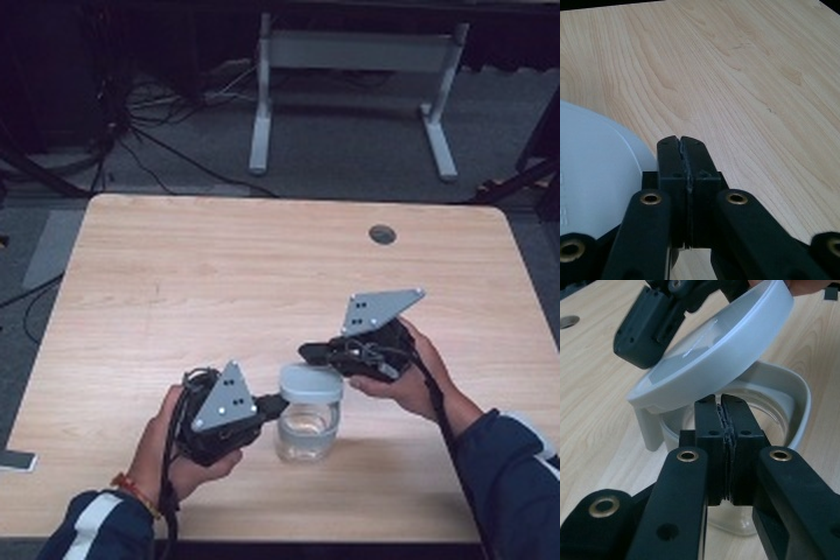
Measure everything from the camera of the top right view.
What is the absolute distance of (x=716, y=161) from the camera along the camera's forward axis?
255mm

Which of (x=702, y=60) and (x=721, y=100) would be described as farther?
(x=702, y=60)

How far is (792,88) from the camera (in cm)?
34.3

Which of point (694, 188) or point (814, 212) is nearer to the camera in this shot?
point (694, 188)

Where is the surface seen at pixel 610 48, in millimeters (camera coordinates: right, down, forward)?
(-122, -126, 333)

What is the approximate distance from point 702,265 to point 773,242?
0.158 meters

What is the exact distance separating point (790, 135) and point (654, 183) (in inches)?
9.21

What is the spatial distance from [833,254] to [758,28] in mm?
417

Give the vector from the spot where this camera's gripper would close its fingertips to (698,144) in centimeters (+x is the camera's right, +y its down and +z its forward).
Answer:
(0.9, -0.5, 0.4)

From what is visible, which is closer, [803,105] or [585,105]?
[585,105]

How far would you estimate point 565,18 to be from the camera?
0.358 m

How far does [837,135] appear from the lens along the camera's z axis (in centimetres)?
30.4

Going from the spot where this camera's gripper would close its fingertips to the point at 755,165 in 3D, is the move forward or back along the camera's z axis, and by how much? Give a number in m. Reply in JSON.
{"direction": "forward", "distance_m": 0.149}

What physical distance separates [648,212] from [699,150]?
0.150 feet

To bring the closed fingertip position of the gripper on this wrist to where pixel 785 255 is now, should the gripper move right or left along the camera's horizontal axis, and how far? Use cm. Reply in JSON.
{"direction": "right", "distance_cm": 2.7}

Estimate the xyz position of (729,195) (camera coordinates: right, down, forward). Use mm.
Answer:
(8, 16, 75)

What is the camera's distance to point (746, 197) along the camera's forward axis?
0.075 m

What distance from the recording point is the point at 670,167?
8.7 cm

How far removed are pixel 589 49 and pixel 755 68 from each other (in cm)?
22.5

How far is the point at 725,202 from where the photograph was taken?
7.1 cm

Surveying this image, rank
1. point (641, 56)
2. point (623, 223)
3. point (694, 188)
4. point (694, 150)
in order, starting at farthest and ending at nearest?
point (641, 56) → point (694, 150) → point (694, 188) → point (623, 223)

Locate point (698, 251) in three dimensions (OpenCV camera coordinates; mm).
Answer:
(-2, 88, 202)

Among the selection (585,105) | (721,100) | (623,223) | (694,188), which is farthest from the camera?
(721,100)

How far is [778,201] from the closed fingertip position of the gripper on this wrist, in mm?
160

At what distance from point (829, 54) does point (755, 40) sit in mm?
107

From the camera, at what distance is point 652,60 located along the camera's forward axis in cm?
33.1

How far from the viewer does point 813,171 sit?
26.9cm
